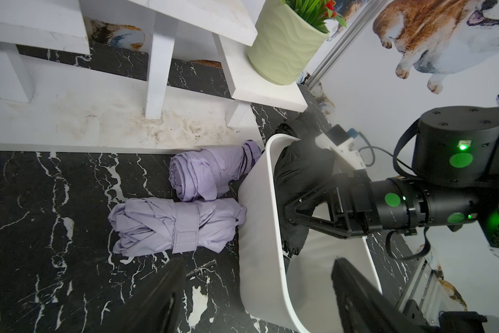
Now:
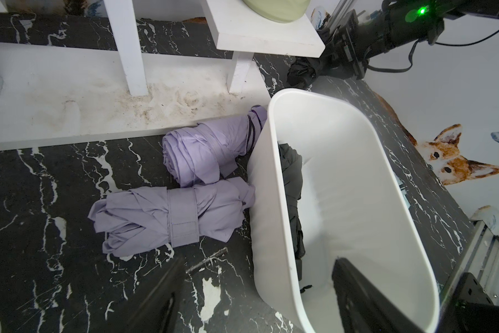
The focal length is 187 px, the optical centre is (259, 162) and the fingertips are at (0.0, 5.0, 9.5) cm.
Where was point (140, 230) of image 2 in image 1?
[150, 234]
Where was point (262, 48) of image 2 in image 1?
[263, 101]
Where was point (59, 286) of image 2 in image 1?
[61, 283]
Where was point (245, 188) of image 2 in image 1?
[238, 208]
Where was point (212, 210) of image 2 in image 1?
[211, 223]
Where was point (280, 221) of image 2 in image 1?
[271, 233]
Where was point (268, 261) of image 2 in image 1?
[258, 271]
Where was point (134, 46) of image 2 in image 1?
[162, 83]
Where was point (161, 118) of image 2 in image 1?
[169, 140]
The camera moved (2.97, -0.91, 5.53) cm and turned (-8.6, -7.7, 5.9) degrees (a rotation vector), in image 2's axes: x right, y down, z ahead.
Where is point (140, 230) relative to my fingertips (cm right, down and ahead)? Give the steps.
Match in image 1: (150, 234)
Lens distortion: small
Corrected for the turn = (150, 234) rotated by (8.6, 7.7, -5.9) degrees = (191, 208)
Parallax in x = 191 − 140 = 51 px
Pixels from centre = 191 − 259 = -68 px
Depth = (focal length × move right − pixels from centre × move ahead) ÷ parallax = (187 × 2.97 − (-68) × 5.53) ÷ 51 = (555.39 − (-376.04)) ÷ 51 = 931.43 ÷ 51 = 18.3 cm
Right of the camera ≈ -11.7 cm
Down from the camera ≈ 6.3 cm
Offset = (right, down, depth) − fingertips = (-11.7, 6.3, 18.3) − (0.0, 5.0, 9.5) = (-11.7, 1.3, 8.8) cm
If I closed now, would that point be between the fingertips? no
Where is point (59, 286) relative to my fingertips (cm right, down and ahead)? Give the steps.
Match in image 1: (61, 283)
Lens distortion: small
Corrected for the turn = (61, 283) rotated by (8.6, 7.7, -5.9) degrees = (129, 251)
Parallax in x = 129 − 59 = 70 px
Pixels from centre = 129 − 259 = -130 px
Depth = (focal length × move right − pixels from centre × move ahead) ÷ parallax = (187 × 2.97 − (-130) × 5.53) ÷ 70 = (555.39 − (-718.9)) ÷ 70 = 1274.29 ÷ 70 = 18.2 cm
Right of the camera ≈ -19.6 cm
Down from the camera ≈ 11.5 cm
Offset = (right, down, depth) − fingertips = (-19.6, 11.5, 18.2) − (0.0, 5.0, 9.5) = (-19.6, 6.5, 8.7) cm
If I closed now, would that point be between the fingertips? no
